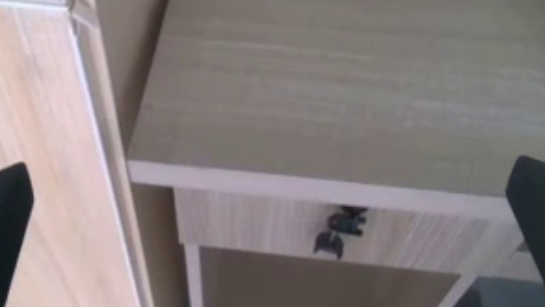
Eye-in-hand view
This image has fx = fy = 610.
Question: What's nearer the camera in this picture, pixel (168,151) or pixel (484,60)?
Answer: Pixel (168,151).

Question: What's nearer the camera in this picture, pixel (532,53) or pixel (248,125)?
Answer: Pixel (248,125).

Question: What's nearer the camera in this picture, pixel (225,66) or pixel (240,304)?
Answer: Pixel (225,66).

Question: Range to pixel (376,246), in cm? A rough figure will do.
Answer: 53 centimetres.

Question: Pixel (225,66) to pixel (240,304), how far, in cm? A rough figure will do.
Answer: 57 centimetres.

